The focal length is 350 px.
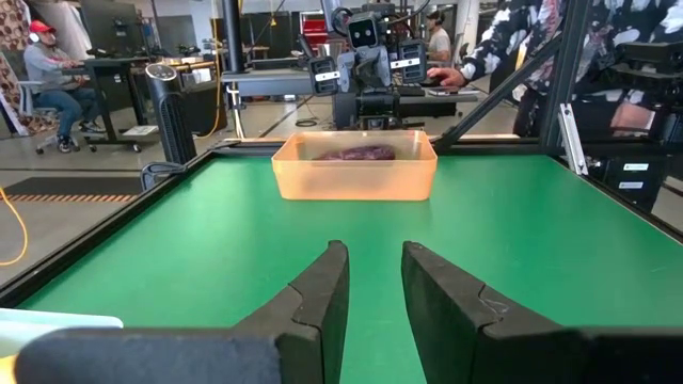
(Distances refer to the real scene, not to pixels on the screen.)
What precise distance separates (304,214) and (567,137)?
1.701 feet

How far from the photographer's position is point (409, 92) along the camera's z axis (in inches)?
42.78

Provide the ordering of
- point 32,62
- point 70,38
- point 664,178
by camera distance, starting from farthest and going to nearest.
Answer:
point 70,38
point 32,62
point 664,178

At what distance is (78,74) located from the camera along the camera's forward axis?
3561mm

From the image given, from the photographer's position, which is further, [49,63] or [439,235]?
[49,63]

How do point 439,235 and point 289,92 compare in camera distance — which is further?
point 289,92

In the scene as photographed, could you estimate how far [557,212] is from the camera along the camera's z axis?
1.563 feet

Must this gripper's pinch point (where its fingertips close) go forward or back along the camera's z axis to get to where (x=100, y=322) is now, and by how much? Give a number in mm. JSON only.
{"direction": "forward", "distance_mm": 120}

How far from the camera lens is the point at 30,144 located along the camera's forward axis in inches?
171.95

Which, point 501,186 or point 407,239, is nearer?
point 407,239

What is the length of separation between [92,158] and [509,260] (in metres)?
4.547

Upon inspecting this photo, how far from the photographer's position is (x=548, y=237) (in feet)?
1.378

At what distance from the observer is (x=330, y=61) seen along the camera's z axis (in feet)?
1.854

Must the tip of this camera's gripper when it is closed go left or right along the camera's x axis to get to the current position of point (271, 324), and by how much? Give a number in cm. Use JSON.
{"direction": "left", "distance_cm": 2.2}

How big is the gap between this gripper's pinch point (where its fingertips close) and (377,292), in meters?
0.247

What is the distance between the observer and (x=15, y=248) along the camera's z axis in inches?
84.50

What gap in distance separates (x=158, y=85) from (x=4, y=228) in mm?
1916

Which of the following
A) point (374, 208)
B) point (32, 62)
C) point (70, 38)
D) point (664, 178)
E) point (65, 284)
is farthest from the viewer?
point (70, 38)

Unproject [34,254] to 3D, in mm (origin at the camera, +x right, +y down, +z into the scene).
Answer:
(-1874, 358, 2067)

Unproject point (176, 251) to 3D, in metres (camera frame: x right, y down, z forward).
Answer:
(-0.209, 0.070, 0.428)

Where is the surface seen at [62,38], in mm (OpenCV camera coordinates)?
(-3123, -1733, 3785)

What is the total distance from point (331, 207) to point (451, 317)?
458mm

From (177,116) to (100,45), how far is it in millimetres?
2978

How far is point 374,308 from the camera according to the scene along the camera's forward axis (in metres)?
0.323

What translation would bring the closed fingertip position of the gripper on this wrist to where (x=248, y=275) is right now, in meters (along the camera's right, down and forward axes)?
(-0.116, 0.069, 0.268)

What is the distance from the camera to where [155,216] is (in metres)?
0.522

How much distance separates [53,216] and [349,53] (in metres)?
2.972
